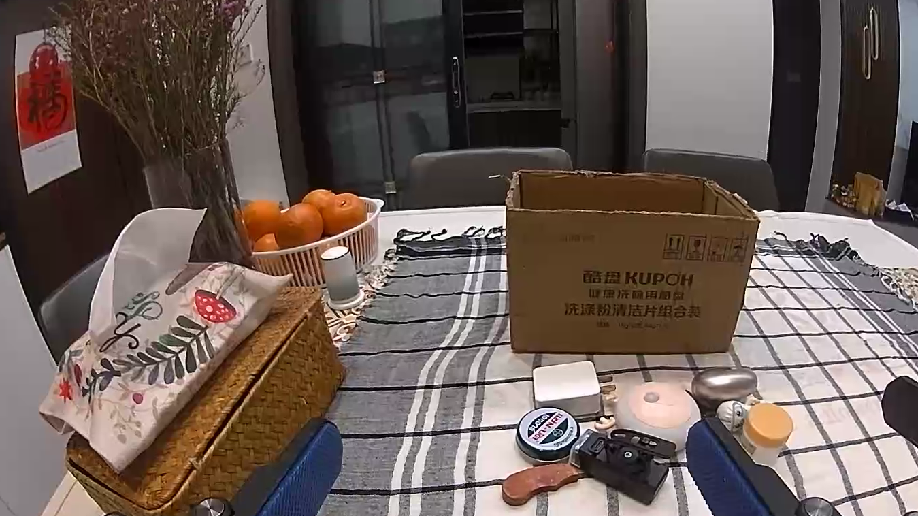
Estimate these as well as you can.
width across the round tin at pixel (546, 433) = 0.048 m.
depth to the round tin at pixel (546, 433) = 0.302 m.
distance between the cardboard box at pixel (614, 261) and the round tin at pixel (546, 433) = 0.156 m.
